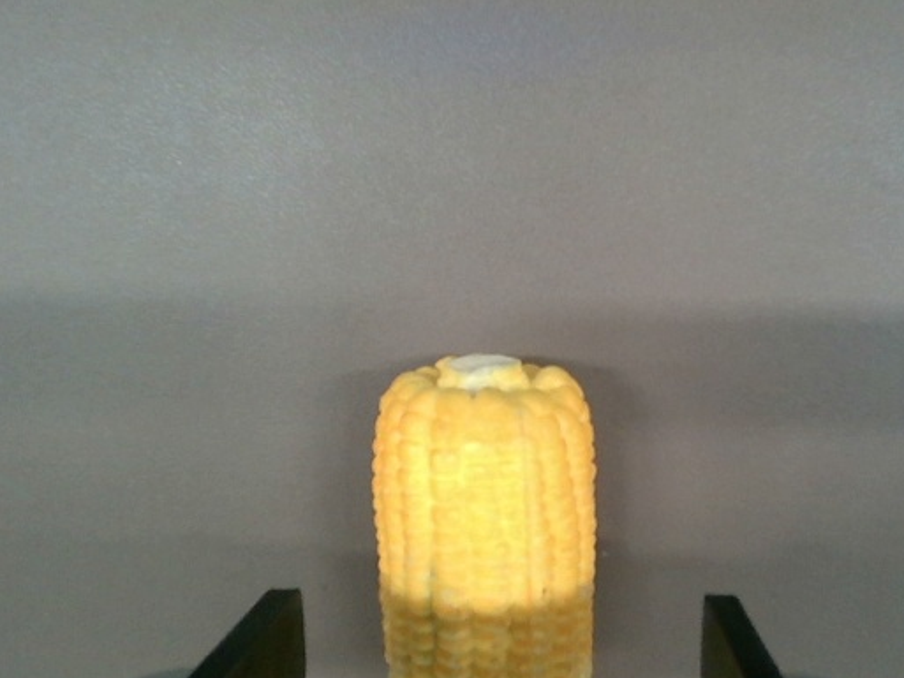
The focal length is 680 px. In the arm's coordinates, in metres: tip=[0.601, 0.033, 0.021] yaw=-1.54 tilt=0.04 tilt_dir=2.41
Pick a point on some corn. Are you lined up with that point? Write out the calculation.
Corn: at (485, 469)
Spot straight below the gripper: (509, 610)
Error right in the image ≈ -0.002 m
Error up in the image ≈ 0.041 m
Image right, in the arm's axes = (cos(yaw), sin(yaw)) = (cos(-1.54), sin(-1.54)) = (0.031, -1.000)
Image up, in the arm's axes = (-sin(yaw), cos(yaw)) = (1.000, 0.031)
Move = error right × image right + error up × image up = -0.002 × (0.031, -1.000) + 0.041 × (1.000, 0.031) = (0.041, 0.003) m
Goal = tip + move = (0.601, 0.033) + (0.041, 0.003) = (0.642, 0.036) m
Distance to move = √(0.041² + 0.003²) = 0.041 m
Lined up (within 0.02 m)? 0.041 ≥ 0.02, so no
